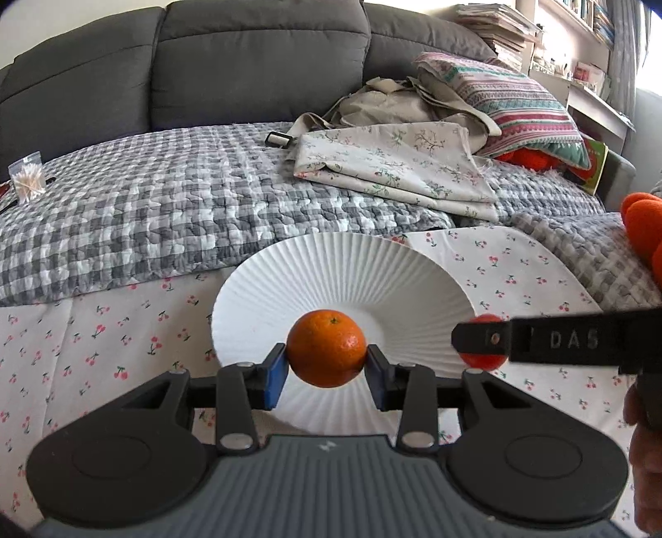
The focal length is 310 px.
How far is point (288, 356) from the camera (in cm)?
13.5
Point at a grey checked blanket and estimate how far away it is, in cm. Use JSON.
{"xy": [150, 206], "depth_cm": 31.3}
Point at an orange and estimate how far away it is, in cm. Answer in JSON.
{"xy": [327, 346], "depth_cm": 12.9}
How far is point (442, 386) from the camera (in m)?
0.092
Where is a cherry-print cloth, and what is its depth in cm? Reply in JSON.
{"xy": [70, 355], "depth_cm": 21.7}
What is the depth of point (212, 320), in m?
0.220
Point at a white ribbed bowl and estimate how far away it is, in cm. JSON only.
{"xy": [405, 303], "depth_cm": 27.9}
